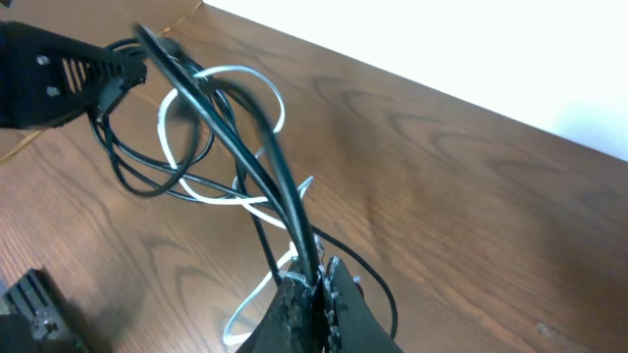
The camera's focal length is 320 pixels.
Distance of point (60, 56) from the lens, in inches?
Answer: Approx. 8.7 in.
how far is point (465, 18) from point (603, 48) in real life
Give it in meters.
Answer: Approx. 0.179 m.
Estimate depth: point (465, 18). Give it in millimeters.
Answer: Approx. 490 mm.
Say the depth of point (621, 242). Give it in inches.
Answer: Approx. 17.5 in.
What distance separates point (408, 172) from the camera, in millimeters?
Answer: Approx. 561 mm.
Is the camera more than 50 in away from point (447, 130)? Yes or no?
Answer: No.
